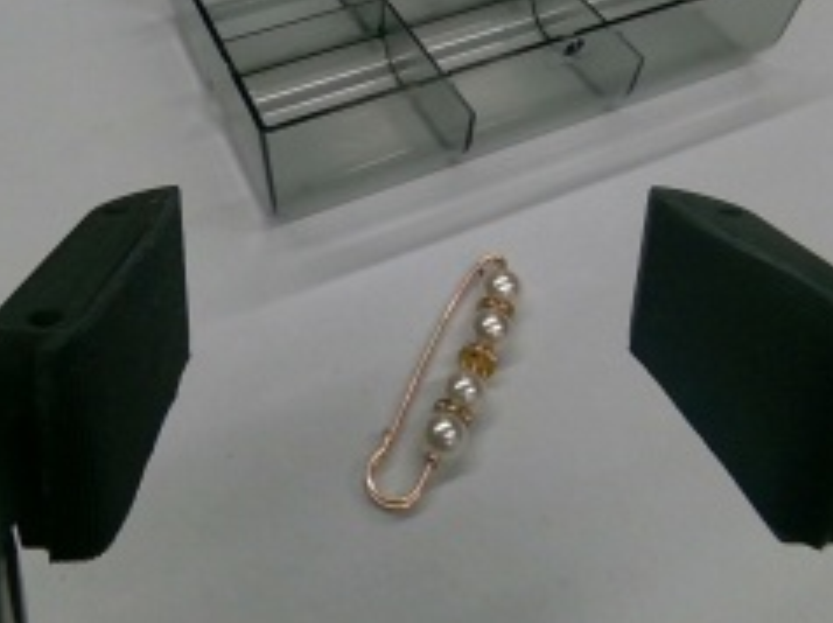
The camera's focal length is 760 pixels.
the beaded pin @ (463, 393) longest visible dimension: 2.8 in
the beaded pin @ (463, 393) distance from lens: 7.3 in
